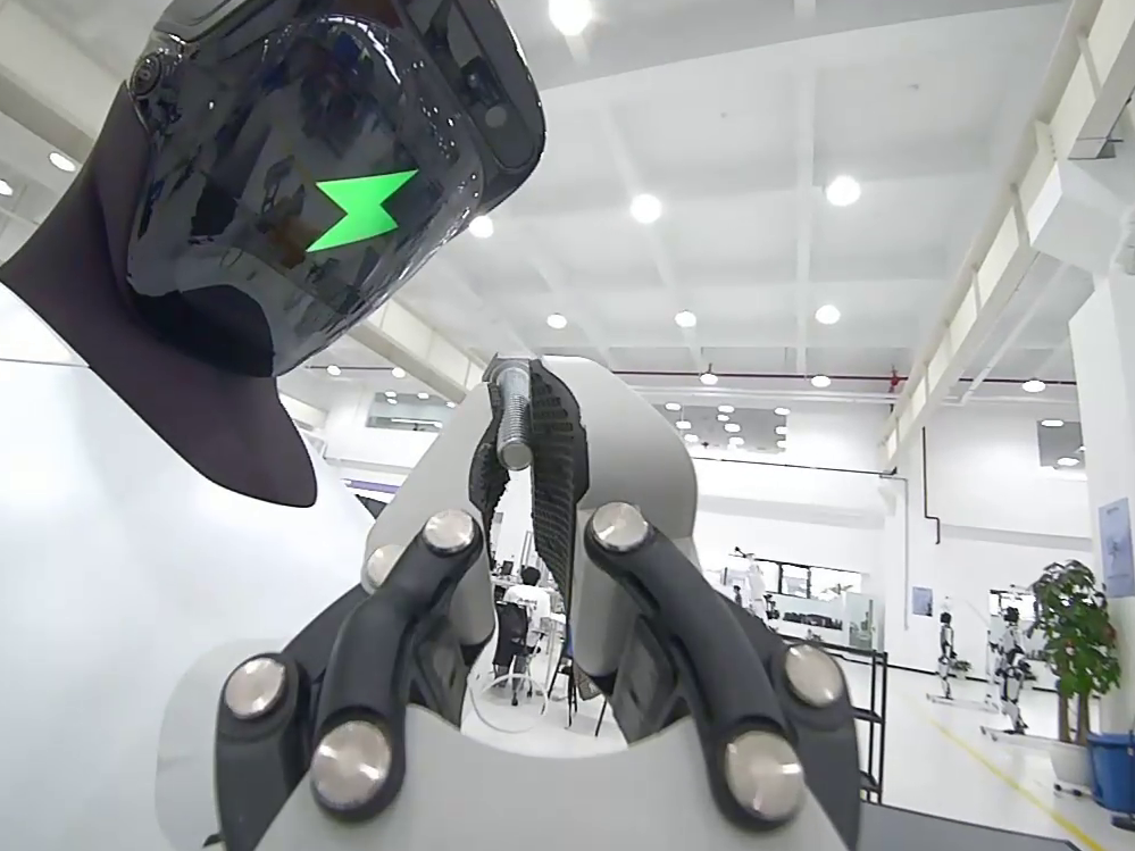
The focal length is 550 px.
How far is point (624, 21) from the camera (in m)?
4.489
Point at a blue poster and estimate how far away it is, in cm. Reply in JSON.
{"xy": [1115, 518], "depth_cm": 427.5}
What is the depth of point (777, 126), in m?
4.986
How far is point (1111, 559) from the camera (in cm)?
427.6
